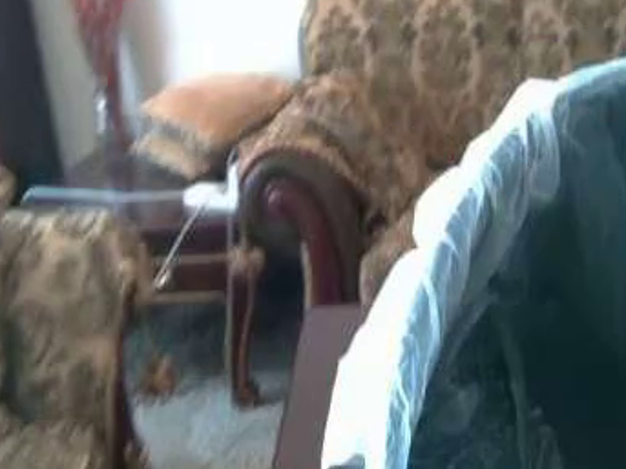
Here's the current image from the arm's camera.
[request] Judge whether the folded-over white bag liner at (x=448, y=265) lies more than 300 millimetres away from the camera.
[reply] no
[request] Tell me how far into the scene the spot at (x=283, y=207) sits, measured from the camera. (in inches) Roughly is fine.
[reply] 61 inches
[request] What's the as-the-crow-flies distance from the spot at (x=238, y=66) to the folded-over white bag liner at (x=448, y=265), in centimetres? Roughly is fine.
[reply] 228 centimetres
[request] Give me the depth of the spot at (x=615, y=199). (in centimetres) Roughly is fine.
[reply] 23 centimetres
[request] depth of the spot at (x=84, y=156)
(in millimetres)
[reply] 2574 millimetres
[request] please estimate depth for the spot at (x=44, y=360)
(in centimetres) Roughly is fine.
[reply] 110 centimetres
